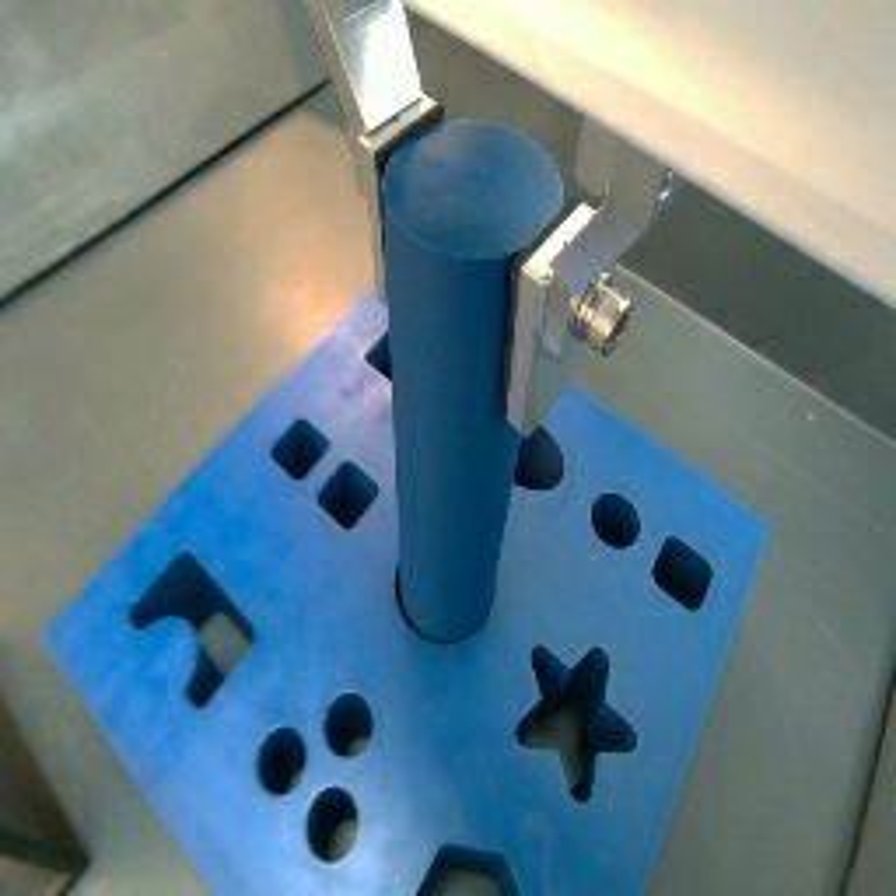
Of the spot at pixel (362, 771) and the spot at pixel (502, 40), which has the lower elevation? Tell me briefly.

The spot at pixel (362, 771) is lower.

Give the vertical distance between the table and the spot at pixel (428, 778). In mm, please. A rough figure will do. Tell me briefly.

Its height is 51 mm.

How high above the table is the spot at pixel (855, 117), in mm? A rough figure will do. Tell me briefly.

Its height is 236 mm.

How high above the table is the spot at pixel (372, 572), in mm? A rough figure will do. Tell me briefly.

Its height is 50 mm.

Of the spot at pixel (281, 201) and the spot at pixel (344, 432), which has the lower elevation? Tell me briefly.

It's the spot at pixel (281, 201).

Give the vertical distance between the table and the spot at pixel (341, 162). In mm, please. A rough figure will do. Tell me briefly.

It's 0 mm up.

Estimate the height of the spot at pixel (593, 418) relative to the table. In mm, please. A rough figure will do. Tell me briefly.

Its height is 50 mm.

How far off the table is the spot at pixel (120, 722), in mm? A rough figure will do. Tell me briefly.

It's 51 mm up.

